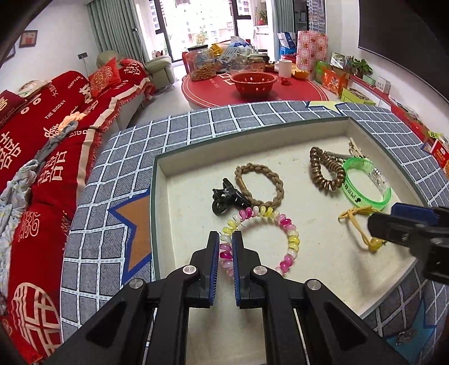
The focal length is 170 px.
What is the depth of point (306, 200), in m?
0.162
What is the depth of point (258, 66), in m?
0.778
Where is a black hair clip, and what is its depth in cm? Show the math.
Location: (226, 196)
Endpoints: (214, 213), (238, 191)
Apparent size = √((238 − 214)² + (213 − 191)²) = 33 px
True size ≈ 3.1 cm
Distance from the camera = focal length × true size / apparent size = 170 × 3.1 / 33 = 16.0 cm
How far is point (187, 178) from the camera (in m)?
0.199
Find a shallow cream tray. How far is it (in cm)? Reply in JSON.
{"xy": [225, 333], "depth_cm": 10.1}
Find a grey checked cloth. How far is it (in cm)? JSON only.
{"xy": [92, 269], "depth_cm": 14.1}
